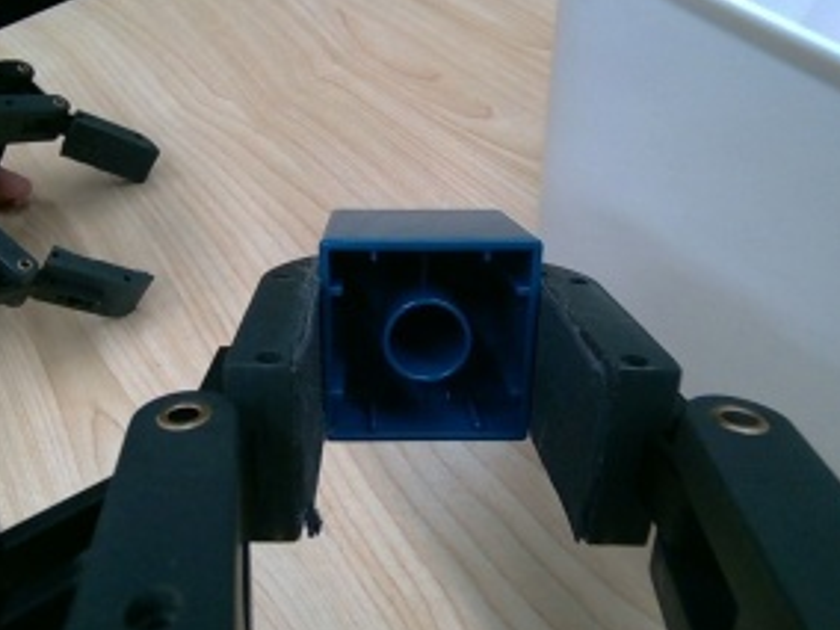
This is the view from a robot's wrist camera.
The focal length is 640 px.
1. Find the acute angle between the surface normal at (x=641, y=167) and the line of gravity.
87 deg.
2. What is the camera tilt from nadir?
35 deg.
